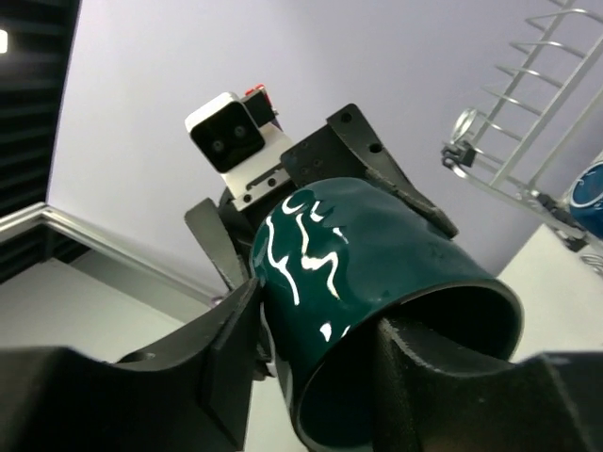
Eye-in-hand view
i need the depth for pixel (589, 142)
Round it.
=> 61 centimetres
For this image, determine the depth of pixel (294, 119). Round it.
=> 67 centimetres
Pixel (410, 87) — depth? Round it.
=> 62 centimetres
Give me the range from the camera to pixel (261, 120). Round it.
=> 25 centimetres
